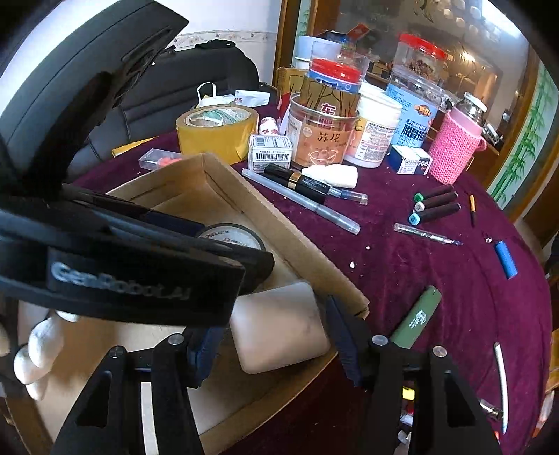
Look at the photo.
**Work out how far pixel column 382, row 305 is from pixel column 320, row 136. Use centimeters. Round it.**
Somewhere around 18 centimeters.

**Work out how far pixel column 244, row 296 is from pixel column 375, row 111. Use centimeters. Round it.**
Somewhere around 26 centimeters.

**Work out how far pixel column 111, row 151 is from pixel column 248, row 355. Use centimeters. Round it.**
Somewhere around 109 centimeters.

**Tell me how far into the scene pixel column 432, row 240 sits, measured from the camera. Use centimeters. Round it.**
The depth is 21 centimeters.

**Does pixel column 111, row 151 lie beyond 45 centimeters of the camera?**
Yes.

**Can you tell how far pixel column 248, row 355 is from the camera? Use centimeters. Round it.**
Approximately 10 centimeters.

